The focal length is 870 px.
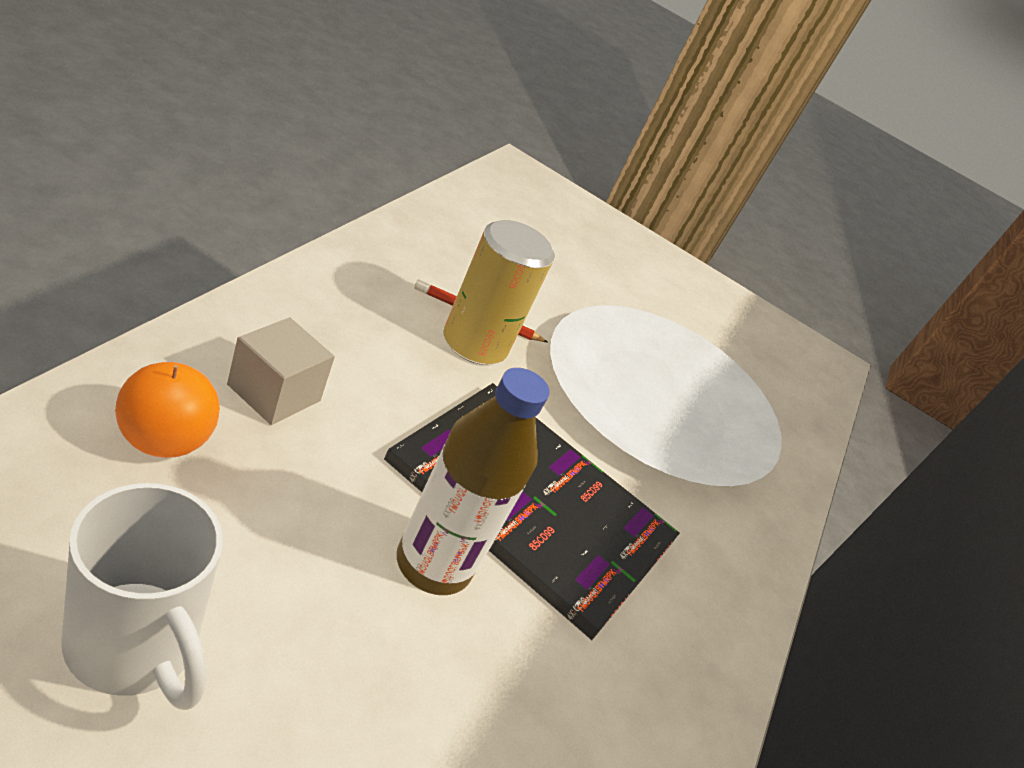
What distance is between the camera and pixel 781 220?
307.5 cm

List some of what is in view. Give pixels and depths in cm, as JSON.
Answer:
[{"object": "mug", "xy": [140, 559], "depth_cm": 50.3}, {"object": "book", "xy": [559, 523], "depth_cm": 67.3}]

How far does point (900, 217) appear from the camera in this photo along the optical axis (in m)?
3.60

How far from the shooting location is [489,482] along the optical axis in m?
0.52

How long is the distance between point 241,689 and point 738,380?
0.60 metres

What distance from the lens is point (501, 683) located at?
22.22 inches

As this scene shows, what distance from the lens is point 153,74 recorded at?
221.3 centimetres

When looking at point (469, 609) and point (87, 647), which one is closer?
point (87, 647)

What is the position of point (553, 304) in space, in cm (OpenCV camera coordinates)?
(4.4, -8.5, 92.7)

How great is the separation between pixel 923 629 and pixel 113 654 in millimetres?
709

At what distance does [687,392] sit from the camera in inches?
35.03

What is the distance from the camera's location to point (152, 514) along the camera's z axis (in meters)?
0.48

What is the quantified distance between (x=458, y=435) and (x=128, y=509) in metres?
0.19

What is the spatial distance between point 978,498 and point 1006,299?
60.41 inches

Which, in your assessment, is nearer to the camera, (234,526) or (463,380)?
(234,526)

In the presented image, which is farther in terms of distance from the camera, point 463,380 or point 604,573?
point 463,380

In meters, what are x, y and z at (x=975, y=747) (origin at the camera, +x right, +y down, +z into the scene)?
(0.332, 0.261, 0.620)

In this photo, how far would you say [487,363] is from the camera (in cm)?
80.0
